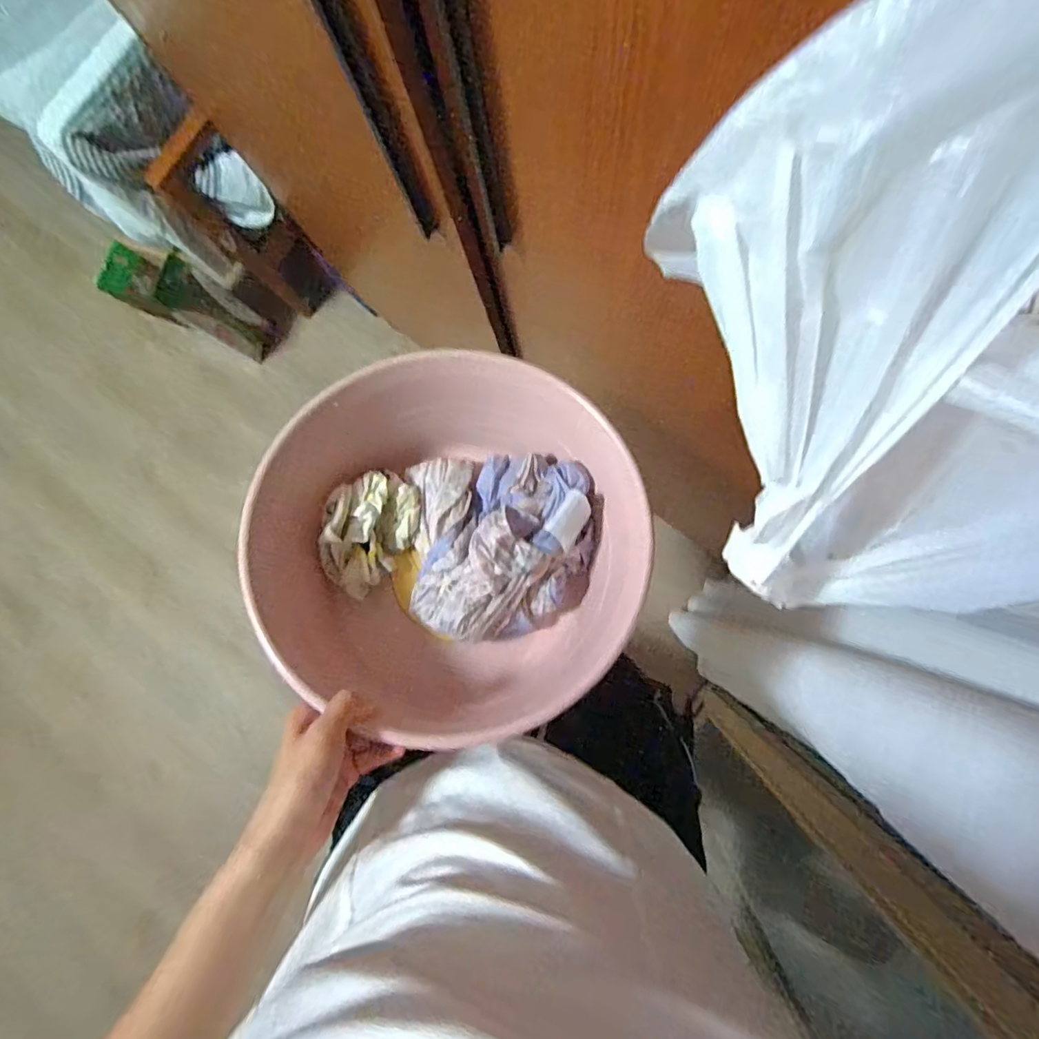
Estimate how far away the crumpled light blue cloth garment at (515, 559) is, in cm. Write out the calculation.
Edge pixels: (419, 534), (600, 534)
True size: about 17.6 cm
Size in pixels = 600 - 419 = 181 px
Focal length: about 550 px
Distance = focal length * true size / size in pixels = 550 * 17.6 / 181 = 53.5 cm
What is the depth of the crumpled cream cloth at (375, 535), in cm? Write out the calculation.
Edge pixels: (363, 474), (362, 599)
True size: about 12.7 cm
Size in pixels = sqrt((363 - 362)^2 + (599 - 474)^2) = 125 px
Distance = focal length * true size / size in pixels = 550 * 12.7 / 125 = 55.9 cm
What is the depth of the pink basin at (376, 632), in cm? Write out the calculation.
Edge pixels: (238, 549), (654, 549)
True size: about 40.2 cm
Size in pixels = 654 - 238 = 416 px
Distance = focal length * true size / size in pixels = 550 * 40.2 / 416 = 53.1 cm
